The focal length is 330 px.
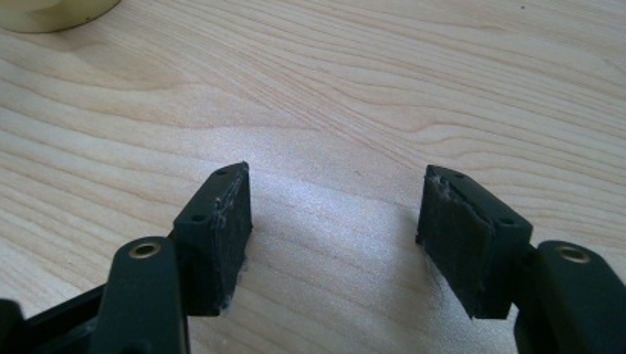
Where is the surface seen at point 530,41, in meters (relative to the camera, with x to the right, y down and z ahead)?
(0.102, -0.064, 0.156)

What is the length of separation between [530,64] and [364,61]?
0.075 metres

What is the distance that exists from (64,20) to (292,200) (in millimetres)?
137

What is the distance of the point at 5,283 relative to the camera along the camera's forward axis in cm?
9.8

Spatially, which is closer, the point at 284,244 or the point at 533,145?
the point at 284,244

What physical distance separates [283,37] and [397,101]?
0.062 m

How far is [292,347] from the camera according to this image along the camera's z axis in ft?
0.300

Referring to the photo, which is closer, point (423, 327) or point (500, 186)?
point (423, 327)

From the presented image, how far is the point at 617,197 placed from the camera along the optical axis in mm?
117

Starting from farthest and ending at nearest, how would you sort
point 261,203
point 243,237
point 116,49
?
point 116,49, point 261,203, point 243,237

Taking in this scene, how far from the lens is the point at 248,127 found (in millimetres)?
128

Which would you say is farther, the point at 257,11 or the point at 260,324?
the point at 257,11

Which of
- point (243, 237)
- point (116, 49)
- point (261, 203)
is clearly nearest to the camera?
point (243, 237)

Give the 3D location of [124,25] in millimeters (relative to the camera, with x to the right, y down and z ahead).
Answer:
(-90, -73, 157)

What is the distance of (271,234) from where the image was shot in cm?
10.7

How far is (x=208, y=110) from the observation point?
132mm

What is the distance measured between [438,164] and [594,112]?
0.241ft

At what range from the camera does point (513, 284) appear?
0.223 feet

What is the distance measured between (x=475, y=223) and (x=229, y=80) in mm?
111

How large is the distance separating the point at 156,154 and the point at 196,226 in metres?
0.068

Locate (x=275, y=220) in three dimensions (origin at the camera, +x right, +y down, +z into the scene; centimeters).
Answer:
(-1.2, 1.4, 11.0)

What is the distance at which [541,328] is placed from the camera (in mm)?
59

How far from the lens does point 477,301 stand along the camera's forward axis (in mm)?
71
